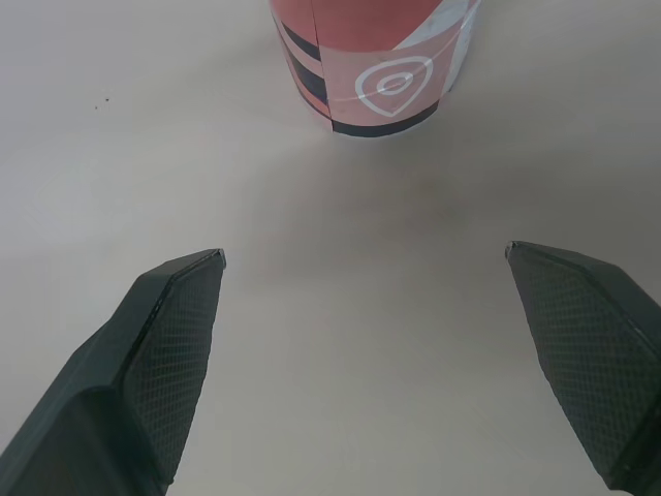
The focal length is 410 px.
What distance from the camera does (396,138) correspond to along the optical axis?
16.9 cm

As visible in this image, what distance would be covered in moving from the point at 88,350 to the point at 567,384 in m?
0.085

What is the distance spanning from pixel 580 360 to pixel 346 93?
0.334 ft

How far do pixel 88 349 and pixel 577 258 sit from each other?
3.49 inches

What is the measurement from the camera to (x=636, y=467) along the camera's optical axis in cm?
6.2

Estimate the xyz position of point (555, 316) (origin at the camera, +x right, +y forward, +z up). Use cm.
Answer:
(4.5, 8.2, -1.4)

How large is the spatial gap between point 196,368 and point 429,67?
109mm

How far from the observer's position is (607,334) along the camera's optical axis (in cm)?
6.7

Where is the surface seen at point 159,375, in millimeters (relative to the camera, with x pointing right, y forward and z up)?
(-28, 66, -21)

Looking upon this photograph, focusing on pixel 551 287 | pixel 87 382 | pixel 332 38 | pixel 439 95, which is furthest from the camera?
pixel 439 95

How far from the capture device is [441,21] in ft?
0.351

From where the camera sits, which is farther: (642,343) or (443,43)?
(443,43)

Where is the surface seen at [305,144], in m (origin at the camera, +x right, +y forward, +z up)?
(-0.011, 0.171, 0.043)

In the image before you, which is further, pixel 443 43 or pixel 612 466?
pixel 443 43

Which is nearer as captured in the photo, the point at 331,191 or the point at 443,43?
the point at 443,43

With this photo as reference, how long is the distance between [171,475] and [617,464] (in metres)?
0.074

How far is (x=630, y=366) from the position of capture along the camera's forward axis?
0.062 m

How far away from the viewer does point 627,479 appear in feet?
0.207

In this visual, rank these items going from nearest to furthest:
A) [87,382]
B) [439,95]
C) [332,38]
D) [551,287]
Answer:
[87,382]
[551,287]
[332,38]
[439,95]

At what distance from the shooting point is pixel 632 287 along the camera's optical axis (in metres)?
0.069

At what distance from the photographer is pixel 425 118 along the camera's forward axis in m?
0.164

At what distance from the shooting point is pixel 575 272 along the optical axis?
0.075 m
